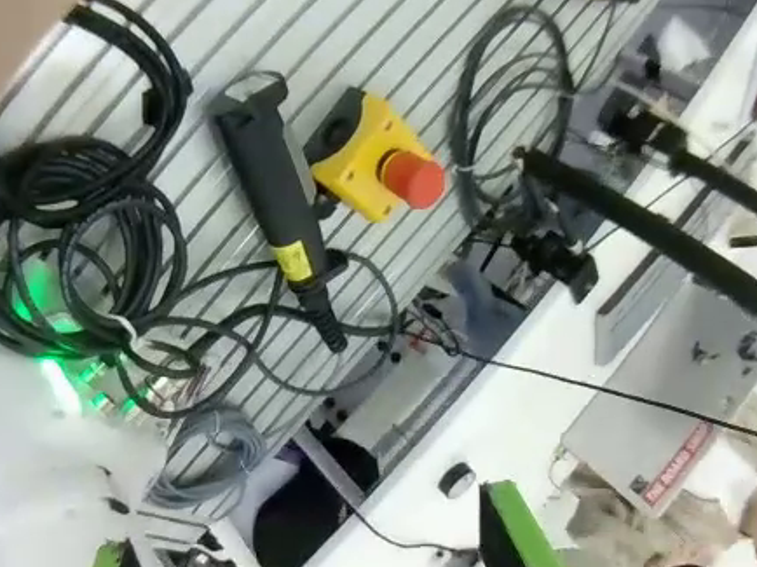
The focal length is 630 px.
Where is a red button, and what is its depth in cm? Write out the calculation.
Pixel: (414, 177)
Opposite edges: (389, 157), (438, 196)
Size in pixels = √((438 - 389)² + (196 - 157)²) = 63 px
Physical size ≈ 4.8 cm
Depth = focal length × physical size / size in pixels = 630 × 4.8 / 63 = 48.0 cm
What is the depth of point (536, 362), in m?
0.754
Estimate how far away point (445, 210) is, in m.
0.638
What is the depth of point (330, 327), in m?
0.559
